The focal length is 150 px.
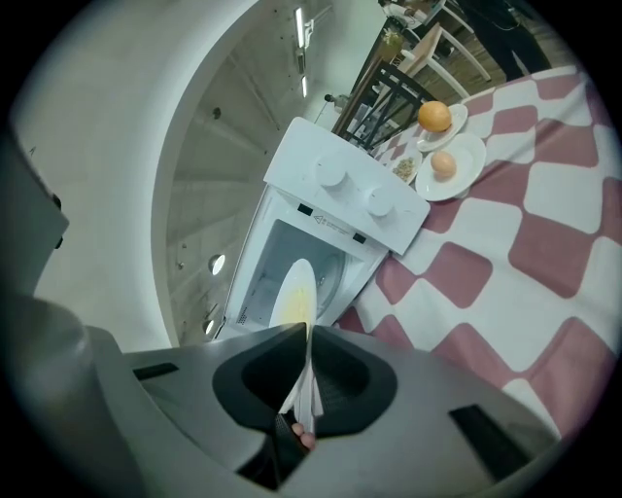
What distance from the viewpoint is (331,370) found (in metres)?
0.076

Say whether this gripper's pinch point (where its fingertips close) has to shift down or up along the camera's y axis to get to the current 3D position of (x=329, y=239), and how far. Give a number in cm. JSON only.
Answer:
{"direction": "up", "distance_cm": 6.6}

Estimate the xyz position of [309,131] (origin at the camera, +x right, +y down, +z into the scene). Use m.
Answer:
(0.000, -0.133, 0.140)

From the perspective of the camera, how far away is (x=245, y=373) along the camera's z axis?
0.161ft

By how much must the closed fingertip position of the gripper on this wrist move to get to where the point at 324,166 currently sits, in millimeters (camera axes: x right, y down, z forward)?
(23, -145, 45)

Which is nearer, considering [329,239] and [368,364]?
[368,364]

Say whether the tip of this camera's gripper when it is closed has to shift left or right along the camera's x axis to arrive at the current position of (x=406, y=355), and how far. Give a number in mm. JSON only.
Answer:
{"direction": "right", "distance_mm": 53}

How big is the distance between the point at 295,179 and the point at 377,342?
169mm

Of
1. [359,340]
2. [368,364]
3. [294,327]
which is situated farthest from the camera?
[294,327]

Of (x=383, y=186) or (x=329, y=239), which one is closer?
(x=383, y=186)

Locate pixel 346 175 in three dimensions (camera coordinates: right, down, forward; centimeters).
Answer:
(4.3, -8.5, 15.7)

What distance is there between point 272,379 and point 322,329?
0.045 meters

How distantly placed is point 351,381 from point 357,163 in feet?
0.638

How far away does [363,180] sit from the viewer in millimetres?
158

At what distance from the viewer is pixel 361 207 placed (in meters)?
0.170

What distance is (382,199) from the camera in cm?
15.9

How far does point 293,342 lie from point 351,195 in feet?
0.523

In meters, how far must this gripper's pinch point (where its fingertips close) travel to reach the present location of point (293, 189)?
0.136

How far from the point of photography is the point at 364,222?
17.6 centimetres

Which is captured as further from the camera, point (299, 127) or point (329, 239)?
point (329, 239)

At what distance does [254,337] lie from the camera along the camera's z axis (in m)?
0.074

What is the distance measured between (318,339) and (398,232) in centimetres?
16.7

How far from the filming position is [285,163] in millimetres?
154

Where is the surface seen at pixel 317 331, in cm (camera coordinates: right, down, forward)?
(0.5, 5.6, 9.2)

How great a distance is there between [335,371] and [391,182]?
0.195 meters

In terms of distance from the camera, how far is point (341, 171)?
0.498 feet

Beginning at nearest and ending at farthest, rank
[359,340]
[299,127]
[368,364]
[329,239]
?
[368,364] → [359,340] → [299,127] → [329,239]
